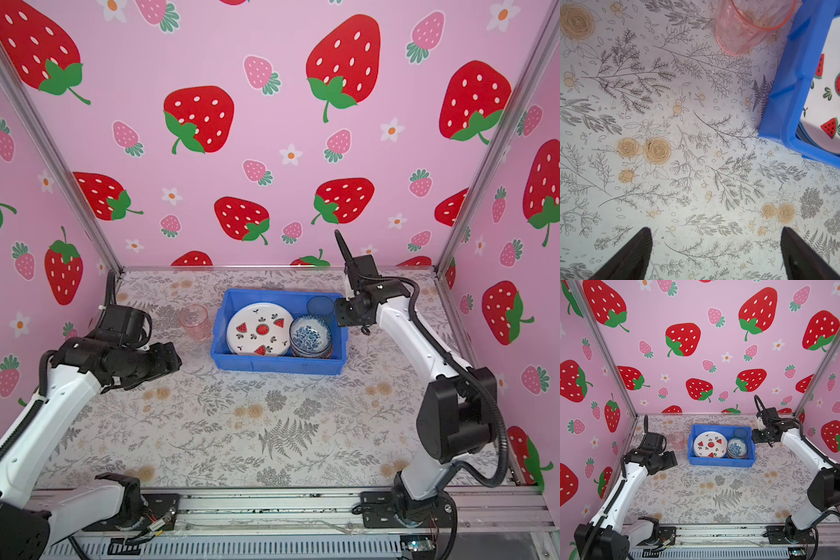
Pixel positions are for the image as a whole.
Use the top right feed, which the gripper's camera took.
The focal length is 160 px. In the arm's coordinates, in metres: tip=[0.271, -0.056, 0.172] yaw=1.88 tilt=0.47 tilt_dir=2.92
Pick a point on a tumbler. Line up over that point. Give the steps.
Tumbler: pixel (750, 24)
Where the gripper would land: (690, 172)
Offset right in the image ~ 0.056 m
Offset up in the image ~ 0.165 m
Image right, in the arm's axes = (cos(yaw), sin(yaw)) = (cos(1.88), sin(1.88)) = (-0.304, 0.953)
Image up, in the arm's axes = (-sin(yaw), cos(yaw)) = (-0.953, -0.304)
Move = offset right * image right + offset up * image up = 0.056 * (-0.304, 0.953) + 0.165 * (-0.953, -0.304) = (-0.174, 0.003) m
New position = tip + move = (0.271, -0.056) + (-0.174, 0.003) = (0.097, -0.053) m
Distance to move = sqrt((-0.174)**2 + 0.003**2) = 0.174 m
Lined up before moving (within 0.02 m)? 0.174 >= 0.02, so no
